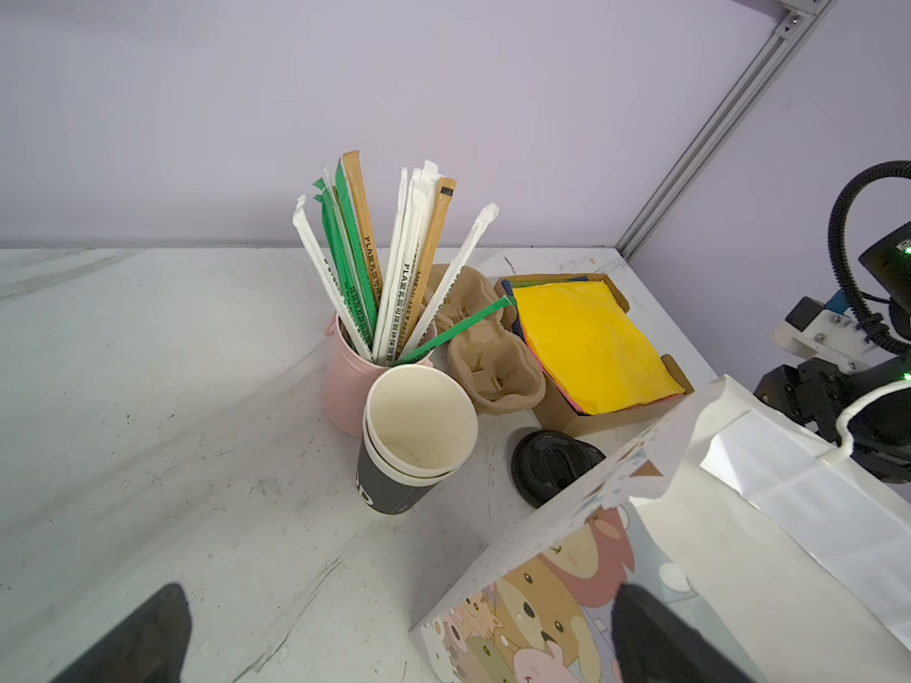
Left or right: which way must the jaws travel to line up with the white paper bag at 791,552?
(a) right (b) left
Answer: (a)
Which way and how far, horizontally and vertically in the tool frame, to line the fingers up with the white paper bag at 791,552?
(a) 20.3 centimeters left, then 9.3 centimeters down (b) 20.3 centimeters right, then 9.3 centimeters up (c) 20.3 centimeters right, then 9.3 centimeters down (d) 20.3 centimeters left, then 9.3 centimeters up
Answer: (c)
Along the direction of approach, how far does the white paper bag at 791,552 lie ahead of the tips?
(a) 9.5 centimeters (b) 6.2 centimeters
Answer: (a)
